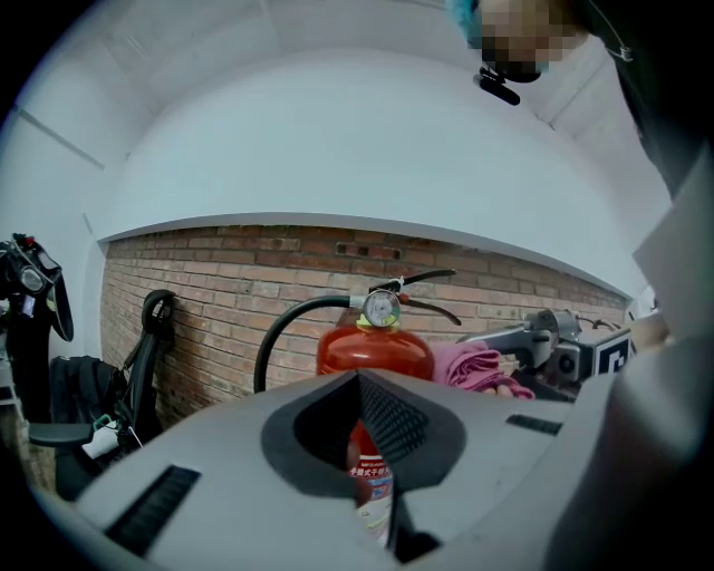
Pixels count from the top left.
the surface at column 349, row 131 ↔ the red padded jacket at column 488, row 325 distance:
Red padded jacket not found
